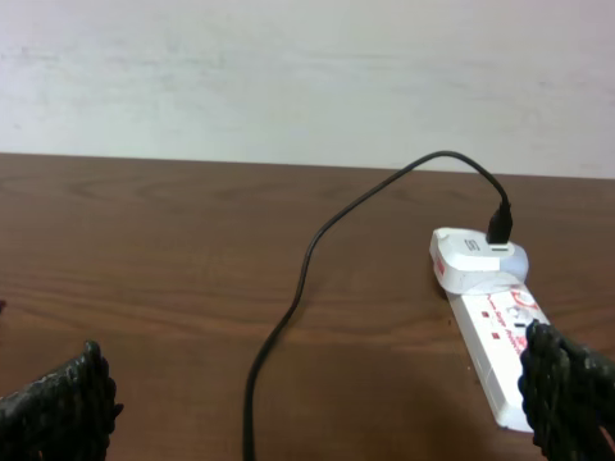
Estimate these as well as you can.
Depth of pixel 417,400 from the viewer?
27.6 cm
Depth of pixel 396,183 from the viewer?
56.4 cm
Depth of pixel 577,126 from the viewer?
57.9 cm
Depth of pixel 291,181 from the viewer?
56.3 cm
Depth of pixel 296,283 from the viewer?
37.9 cm
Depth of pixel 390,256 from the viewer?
41.7 cm
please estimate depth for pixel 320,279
38.3 cm
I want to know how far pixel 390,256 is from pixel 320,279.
8.0 cm
